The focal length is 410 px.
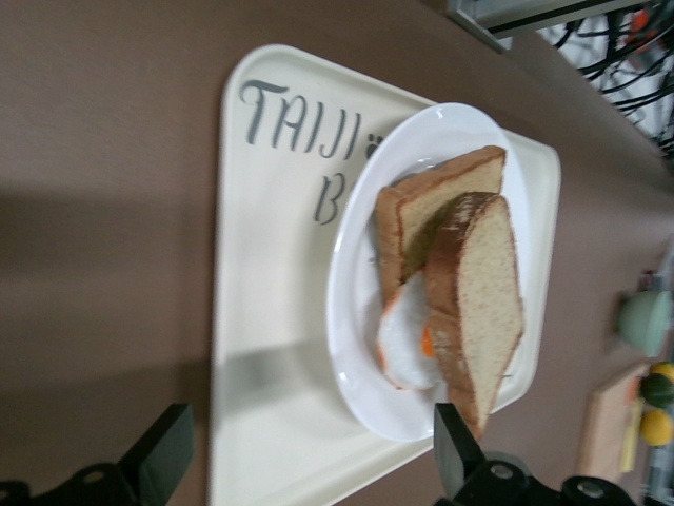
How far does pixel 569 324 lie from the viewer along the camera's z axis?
54.6 cm

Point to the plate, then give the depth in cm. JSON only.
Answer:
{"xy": [358, 315], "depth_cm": 26.4}

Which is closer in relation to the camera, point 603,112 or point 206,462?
point 206,462

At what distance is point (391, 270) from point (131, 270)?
0.145m

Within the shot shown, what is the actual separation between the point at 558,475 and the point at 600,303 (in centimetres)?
27.0

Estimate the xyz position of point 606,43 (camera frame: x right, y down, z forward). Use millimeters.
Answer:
(326, -263, 497)

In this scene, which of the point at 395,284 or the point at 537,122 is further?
the point at 537,122

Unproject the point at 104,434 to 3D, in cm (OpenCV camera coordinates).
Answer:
(-10.1, 7.6, 17.3)

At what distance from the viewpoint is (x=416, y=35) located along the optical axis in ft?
0.884

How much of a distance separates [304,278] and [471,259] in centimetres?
9.3

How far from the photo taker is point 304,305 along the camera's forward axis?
236 millimetres

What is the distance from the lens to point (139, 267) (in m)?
0.173

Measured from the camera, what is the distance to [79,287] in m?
0.159

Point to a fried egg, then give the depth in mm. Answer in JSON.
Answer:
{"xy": [405, 339], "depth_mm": 257}

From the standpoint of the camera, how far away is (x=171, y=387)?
190 millimetres

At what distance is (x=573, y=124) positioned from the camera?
463 millimetres

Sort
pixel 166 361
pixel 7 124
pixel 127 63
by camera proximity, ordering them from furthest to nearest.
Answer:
pixel 166 361 > pixel 127 63 > pixel 7 124

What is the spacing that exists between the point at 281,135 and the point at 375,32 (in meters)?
0.096

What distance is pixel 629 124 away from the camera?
1.969ft
